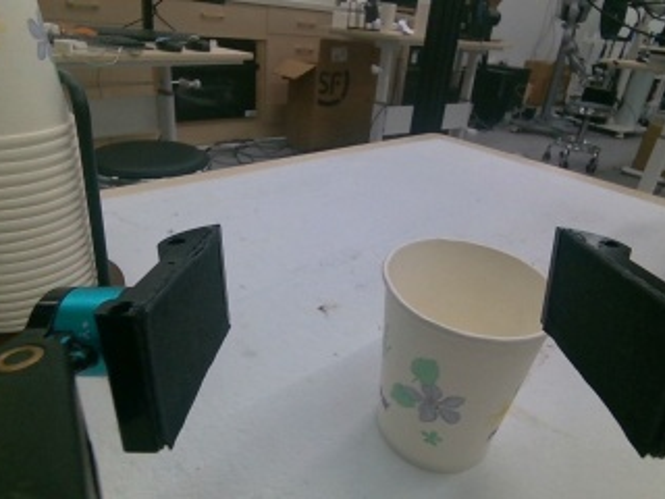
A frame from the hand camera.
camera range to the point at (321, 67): 253.1cm
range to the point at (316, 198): 45.8cm
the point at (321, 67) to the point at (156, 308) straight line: 266.8cm
